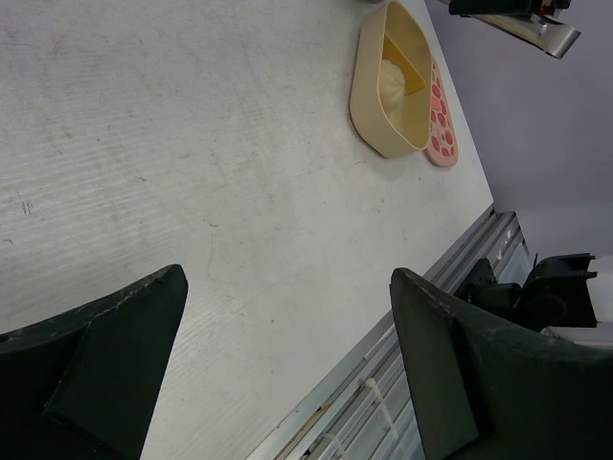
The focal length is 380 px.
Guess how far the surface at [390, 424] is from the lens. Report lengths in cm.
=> 37.0cm.
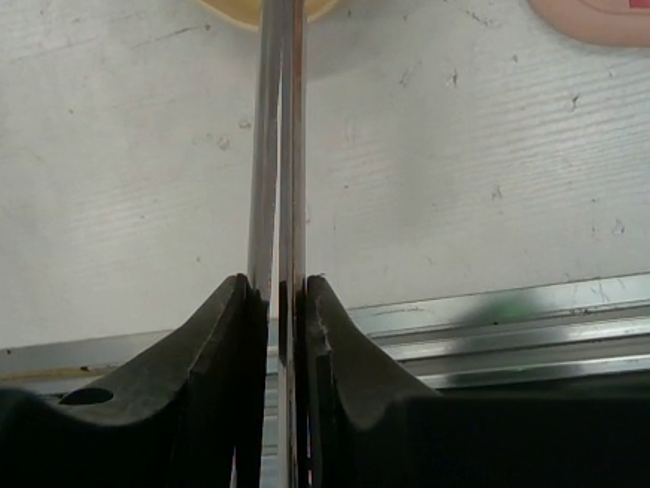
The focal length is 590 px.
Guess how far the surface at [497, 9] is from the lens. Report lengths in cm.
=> 24.1cm.
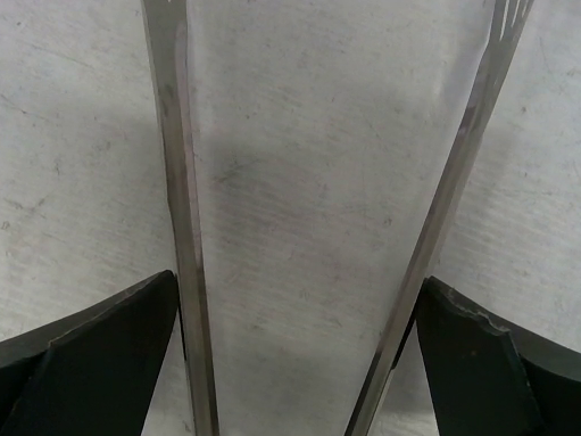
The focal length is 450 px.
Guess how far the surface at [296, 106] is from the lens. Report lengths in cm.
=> 15.2cm.
